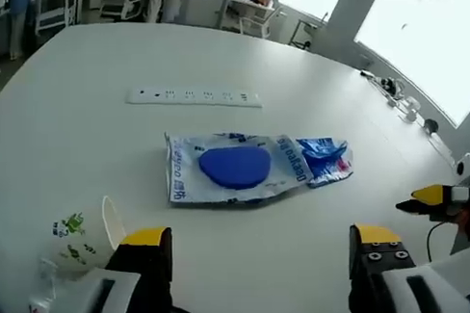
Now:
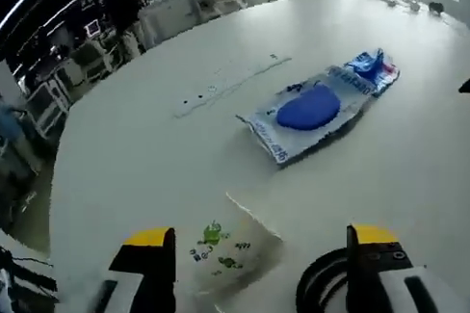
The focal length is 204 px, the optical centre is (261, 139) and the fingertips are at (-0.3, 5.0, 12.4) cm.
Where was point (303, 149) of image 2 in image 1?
[202, 201]
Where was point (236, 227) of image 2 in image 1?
[92, 230]
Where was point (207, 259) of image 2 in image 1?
[60, 238]
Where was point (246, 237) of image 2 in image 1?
[94, 243]
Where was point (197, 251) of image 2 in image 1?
[58, 227]
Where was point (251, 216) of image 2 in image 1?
[106, 229]
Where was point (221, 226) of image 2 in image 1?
[83, 222]
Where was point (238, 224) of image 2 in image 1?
[94, 229]
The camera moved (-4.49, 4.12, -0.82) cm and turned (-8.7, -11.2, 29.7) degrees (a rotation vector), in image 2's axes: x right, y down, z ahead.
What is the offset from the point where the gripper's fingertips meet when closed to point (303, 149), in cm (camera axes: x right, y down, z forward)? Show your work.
In image 1: (202, 201)
Lens distortion: too large to triangulate
Estimated depth ≈ 25.8 cm
Right of the camera ≈ 5.5 cm
Down from the camera ≈ 1.3 cm
Offset = (right, down, depth) − fingertips = (5.5, 1.3, 25.8) − (-0.3, 5.0, 12.4) = (5.8, -3.7, 13.4) cm
Between the fingers? no
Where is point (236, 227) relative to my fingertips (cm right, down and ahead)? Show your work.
In image 1: (92, 230)
Lens distortion: too large to triangulate
Estimated depth ≈ 15.9 cm
Right of the camera ≈ -2.1 cm
Down from the camera ≈ 7.3 cm
Offset = (right, down, depth) − fingertips = (-2.1, 7.3, 15.9) − (-0.3, 5.0, 12.4) = (-1.8, 2.3, 3.5) cm
Between the fingers? no
